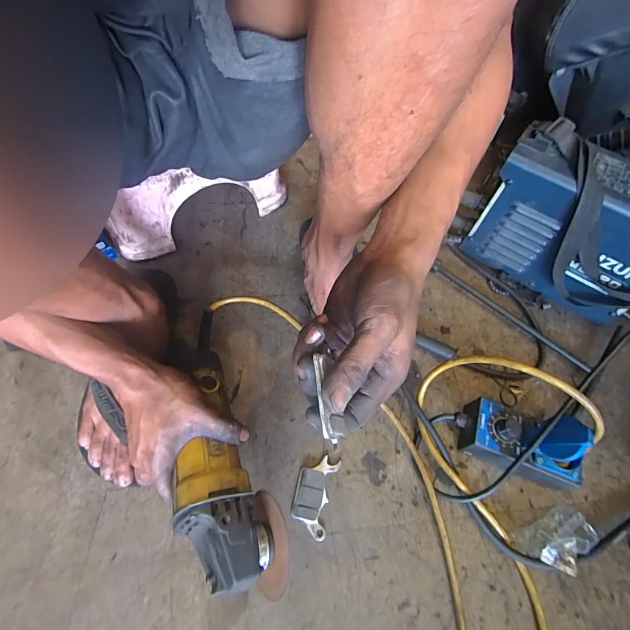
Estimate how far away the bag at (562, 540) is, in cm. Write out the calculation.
Endpoints: (518, 532), (577, 570)
Actual size: about 7.4 cm
Size in pixels = sqrt((577 - 518)^2 + (570 - 532)^2) = 70 px
Focal length: about 350 px
Depth = focal length * actual size / size in pixels = 350 * 7.4 / 70 = 37.0 cm
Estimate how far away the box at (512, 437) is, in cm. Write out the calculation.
Endpoints: (461, 411), (590, 449)
Actual size: about 14.7 cm
Size in pixels = sqrt((590 - 461)^2 + (449 - 411)^2) = 134 px
Depth = focal length * actual size / size in pixels = 350 * 14.7 / 134 = 38.4 cm
